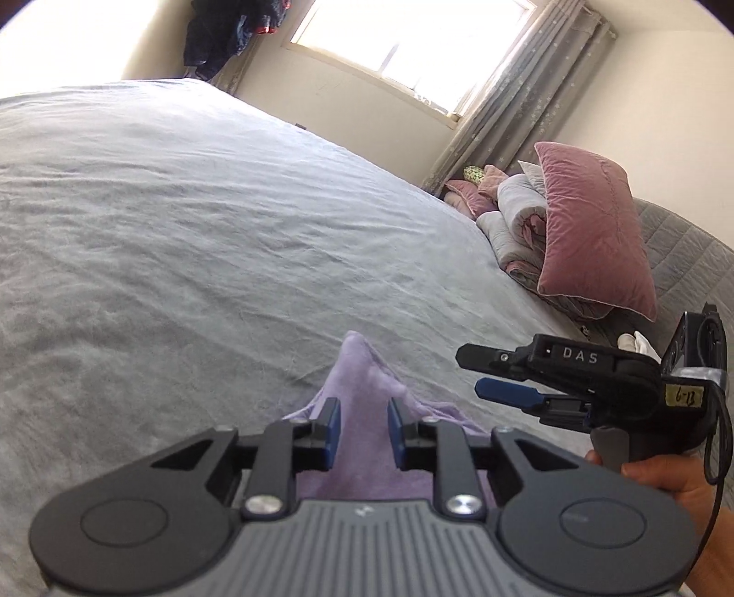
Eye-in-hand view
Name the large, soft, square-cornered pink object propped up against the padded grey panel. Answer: A pillow
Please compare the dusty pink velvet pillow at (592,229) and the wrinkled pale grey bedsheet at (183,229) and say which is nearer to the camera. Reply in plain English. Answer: It's the wrinkled pale grey bedsheet.
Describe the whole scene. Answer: A hand-held black gripper points at a crumpled lilac cloth on a bed with a wrinkled grey sheet. Pillows and folded bedding are piled near the quilted grey headboard on the right. Behind the bed are a bright window with a patterned grey curtain and some dark clothing hanging at the upper left.
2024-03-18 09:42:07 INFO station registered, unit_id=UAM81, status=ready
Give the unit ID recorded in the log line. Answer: UAM81
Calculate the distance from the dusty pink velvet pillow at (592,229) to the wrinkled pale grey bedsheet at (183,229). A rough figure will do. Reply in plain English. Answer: Around 994 mm.
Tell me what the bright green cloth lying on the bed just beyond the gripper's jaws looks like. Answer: The cloth just beyond the jaws is lilac, not bright green, and it lies crumpled on the bed.
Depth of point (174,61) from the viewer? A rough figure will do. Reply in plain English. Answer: Point (174,61) sits about 1398 mm away.
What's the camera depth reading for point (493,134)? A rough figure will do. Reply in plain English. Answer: Close to 2037 mm.
